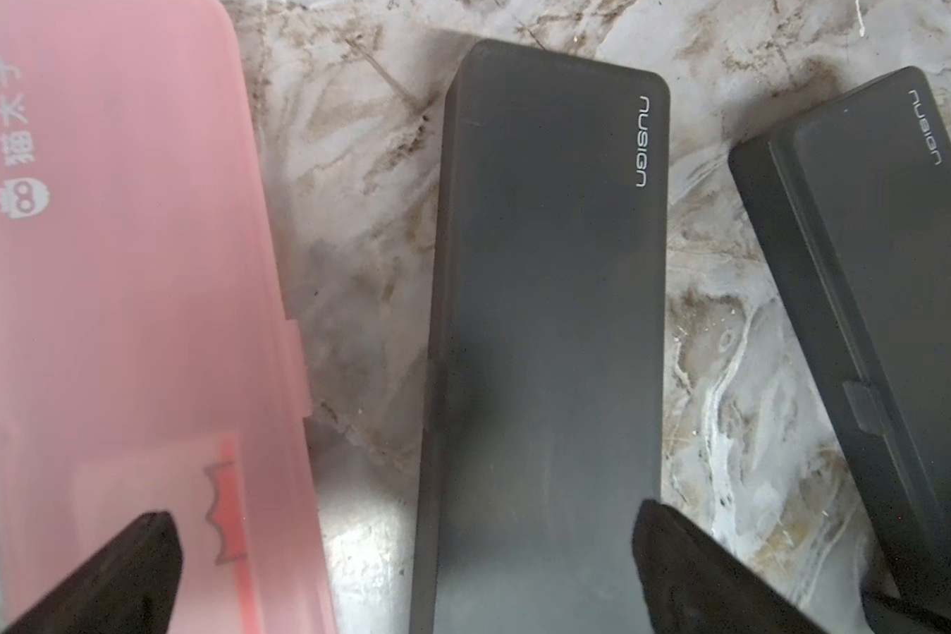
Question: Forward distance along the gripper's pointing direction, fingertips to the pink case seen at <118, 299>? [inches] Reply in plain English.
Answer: Along the tool axis, the pink case seen at <118, 299> sits beyond the tool tip by 1.6 in.

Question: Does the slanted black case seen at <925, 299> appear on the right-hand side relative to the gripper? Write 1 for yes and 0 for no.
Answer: 1

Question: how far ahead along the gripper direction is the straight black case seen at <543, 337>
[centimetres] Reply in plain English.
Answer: Projected onto the approach axis, the distance from the fingertips to the straight black case seen at <543, 337> comes to 4.8 cm.

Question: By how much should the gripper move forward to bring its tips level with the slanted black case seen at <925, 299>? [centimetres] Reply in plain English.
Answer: To be level with the slanted black case seen at <925, 299>, the gripper must still advance 7.9 cm.

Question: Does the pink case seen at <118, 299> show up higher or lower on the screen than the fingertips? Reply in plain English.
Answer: In the picture, the pink case seen at <118, 299> appears higher than the fingertips.

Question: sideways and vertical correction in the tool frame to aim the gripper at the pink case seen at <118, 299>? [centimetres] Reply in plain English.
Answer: Aligning the claw with the pink case seen at <118, 299> in the tool frame takes 7.2 cm to the left and 2.7 cm up.

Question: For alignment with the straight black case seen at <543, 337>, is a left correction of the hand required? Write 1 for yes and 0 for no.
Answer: 0

